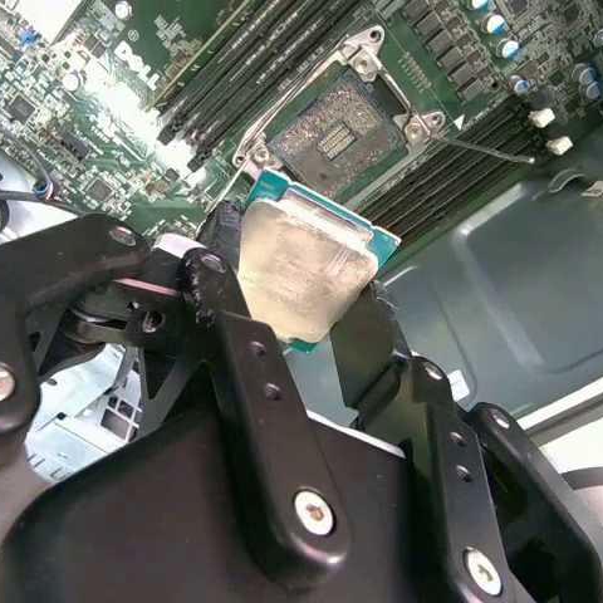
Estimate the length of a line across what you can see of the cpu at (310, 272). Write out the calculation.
Real span ≈ 4.0 cm
Edge pixels: (240, 234), (356, 297)
Span in the image = sqrt((356 - 240)^2 + (297 - 234)^2) = 132 px
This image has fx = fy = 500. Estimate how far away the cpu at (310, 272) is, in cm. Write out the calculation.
Distance from the camera = focal length * real span / span in the image = 500 * 4.0 / 132 = 15.2 cm
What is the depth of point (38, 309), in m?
0.079
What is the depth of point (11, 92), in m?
0.264
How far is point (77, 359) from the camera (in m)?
0.098
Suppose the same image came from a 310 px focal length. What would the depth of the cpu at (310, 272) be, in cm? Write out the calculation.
Distance from the camera = focal length * real span / span in the image = 310 * 4.0 / 132 = 9.4 cm
